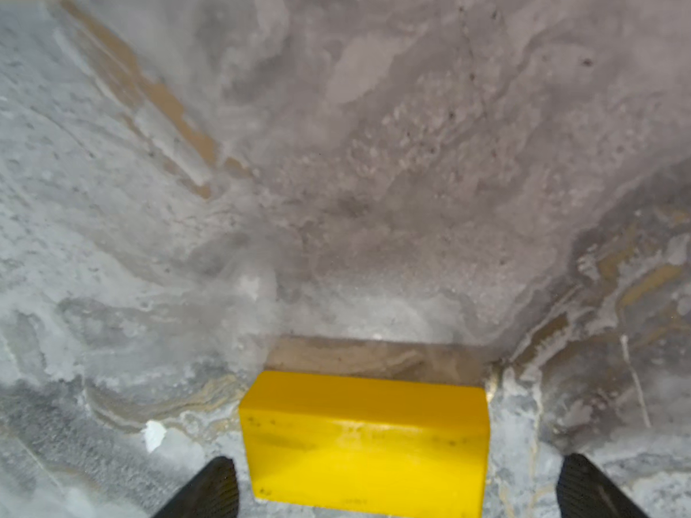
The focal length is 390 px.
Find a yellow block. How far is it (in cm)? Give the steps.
Location: (355, 445)
Opposite edges: (243, 437), (487, 457)
Apparent size = sqrt((487 - 243)**2 + (457 - 437)**2) = 245 px
Real size ~ 5.4 cm
Depth = focal length * real size / apparent size = 390 * 5.4 / 245 = 8.6 cm
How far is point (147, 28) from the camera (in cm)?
7.8
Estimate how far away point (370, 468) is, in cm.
8.6
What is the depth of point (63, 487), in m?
0.13
